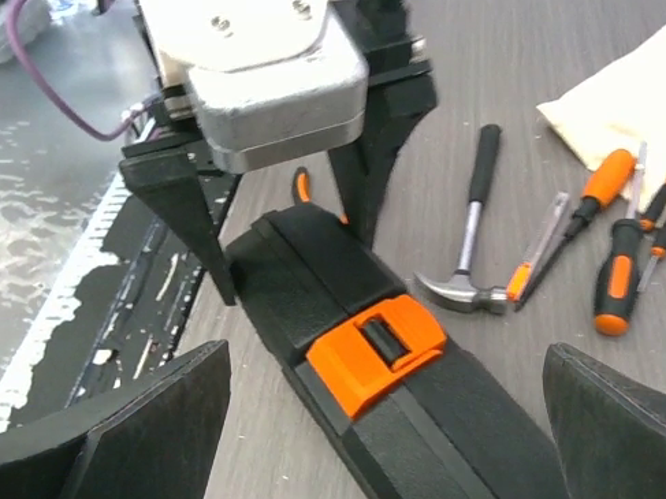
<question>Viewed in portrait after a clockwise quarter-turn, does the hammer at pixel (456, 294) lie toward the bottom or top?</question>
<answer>Bottom.</answer>
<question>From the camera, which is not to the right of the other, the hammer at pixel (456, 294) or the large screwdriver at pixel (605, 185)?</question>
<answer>The hammer.</answer>
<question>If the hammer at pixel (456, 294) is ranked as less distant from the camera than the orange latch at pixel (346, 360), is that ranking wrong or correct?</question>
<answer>Wrong.</answer>
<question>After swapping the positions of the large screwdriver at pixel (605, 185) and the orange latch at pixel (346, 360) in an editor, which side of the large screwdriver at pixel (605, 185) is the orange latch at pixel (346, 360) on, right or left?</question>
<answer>Right.</answer>
